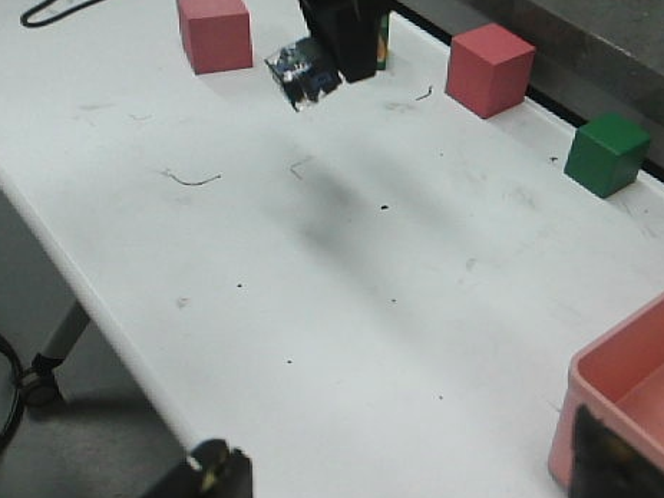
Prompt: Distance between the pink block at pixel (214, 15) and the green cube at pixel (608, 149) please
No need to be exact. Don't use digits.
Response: thirty-nine centimetres

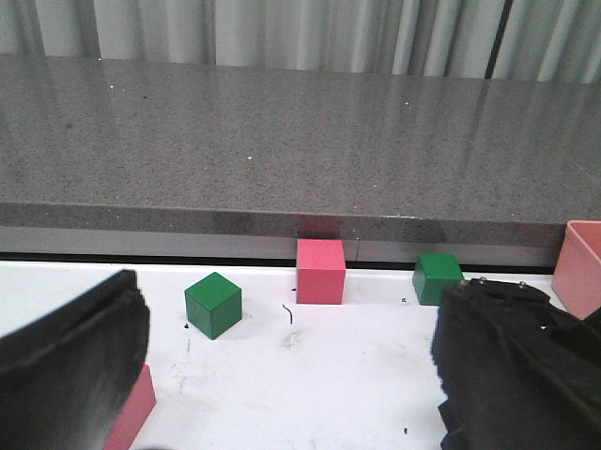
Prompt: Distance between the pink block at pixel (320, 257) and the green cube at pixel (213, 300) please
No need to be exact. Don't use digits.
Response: fourteen centimetres

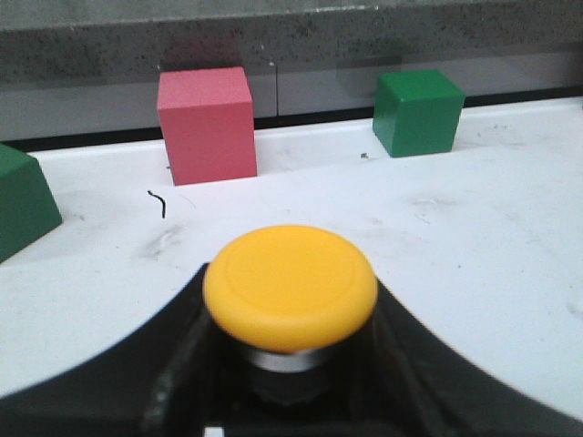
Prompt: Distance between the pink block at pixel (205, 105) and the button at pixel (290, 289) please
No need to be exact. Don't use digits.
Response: twenty-one centimetres

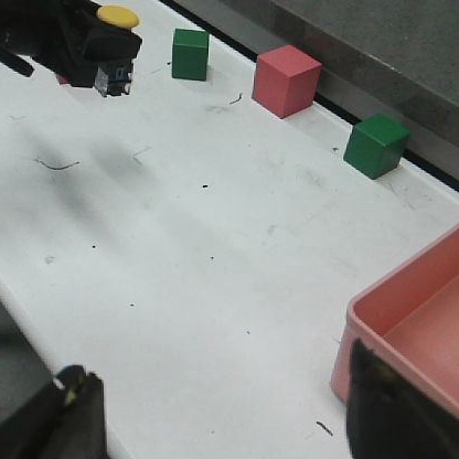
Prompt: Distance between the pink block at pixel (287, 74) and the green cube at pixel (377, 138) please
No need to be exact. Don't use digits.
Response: fourteen centimetres

